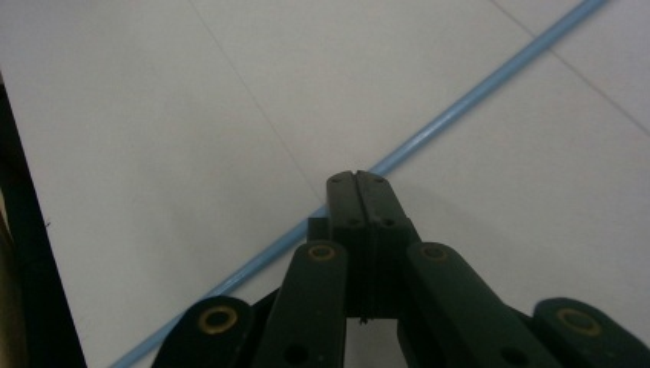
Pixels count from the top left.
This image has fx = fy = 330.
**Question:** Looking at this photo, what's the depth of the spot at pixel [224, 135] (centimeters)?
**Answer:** 13.4 cm

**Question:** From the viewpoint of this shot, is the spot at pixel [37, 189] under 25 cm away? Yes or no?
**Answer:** yes

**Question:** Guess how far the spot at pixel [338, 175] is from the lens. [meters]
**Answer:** 0.110 m

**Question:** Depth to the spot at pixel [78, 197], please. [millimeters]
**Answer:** 146 mm

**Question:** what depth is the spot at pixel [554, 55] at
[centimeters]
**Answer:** 10.9 cm

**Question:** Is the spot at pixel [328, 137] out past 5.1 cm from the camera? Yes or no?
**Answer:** yes

